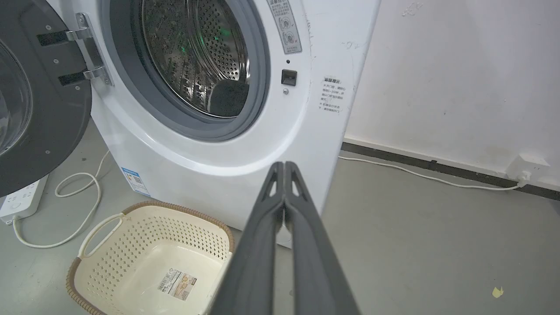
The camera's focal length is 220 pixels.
> Depth of point (281, 100) from the viewer?
A. 346 millimeters
B. 216 millimeters
A
> What is the distance between the camera and point (41, 123)?
A. 400 millimeters
B. 719 millimeters
A
> distance camera point (203, 120)
A. 513 millimeters
B. 364 millimeters
A
> Point (461, 118) — depth?
A. 447 millimeters
B. 723 millimeters
B
> How far is point (41, 123) located from point (281, 100)?
A. 317 millimeters
B. 475 millimeters
B
> Work out how far point (184, 303) is from the camera's viewpoint.
A. 278 millimeters
B. 493 millimeters
C. 156 millimeters
B
